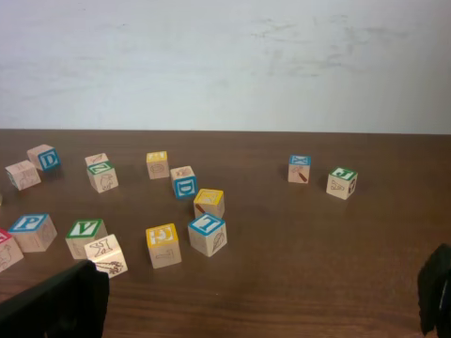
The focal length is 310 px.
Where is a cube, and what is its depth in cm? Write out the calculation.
Pixel: (208, 226)
Opposite edges: (193, 246), (223, 220)
Apparent span = √((223 - 193)² + (246 - 220)²) = 40 px
True span ≈ 4.4 cm
Distance from the camera = focal length · true span / apparent span = 310 · 4.4 / 40 = 34.1 cm
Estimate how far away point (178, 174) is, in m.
0.429
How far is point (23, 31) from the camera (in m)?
0.567
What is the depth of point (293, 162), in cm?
45.5
